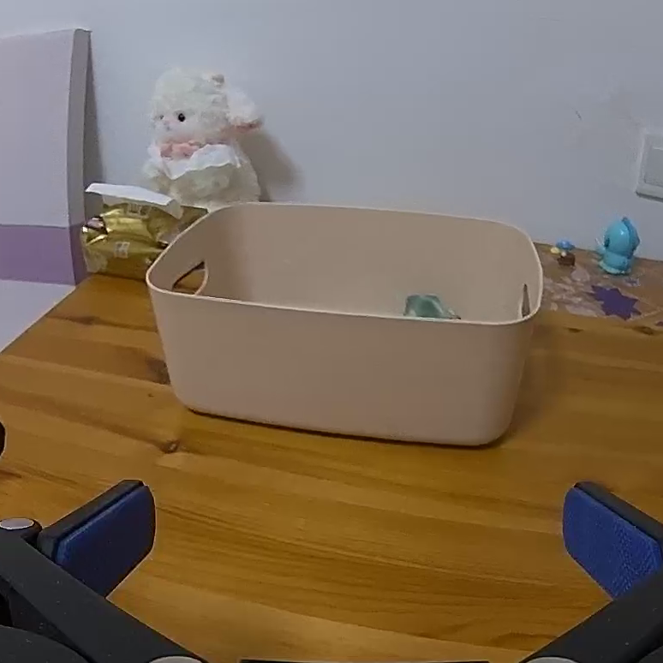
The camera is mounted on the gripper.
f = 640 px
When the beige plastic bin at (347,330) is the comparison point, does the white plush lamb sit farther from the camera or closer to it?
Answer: farther
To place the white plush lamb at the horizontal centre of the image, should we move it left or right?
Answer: right
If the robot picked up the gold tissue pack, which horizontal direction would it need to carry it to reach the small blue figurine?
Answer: right
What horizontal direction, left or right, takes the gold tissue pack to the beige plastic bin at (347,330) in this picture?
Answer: right
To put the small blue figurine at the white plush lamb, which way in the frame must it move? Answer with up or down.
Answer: up
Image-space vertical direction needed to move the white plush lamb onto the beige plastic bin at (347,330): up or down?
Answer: down
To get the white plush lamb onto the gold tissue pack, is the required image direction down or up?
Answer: down
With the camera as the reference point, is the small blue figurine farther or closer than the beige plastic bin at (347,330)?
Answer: farther
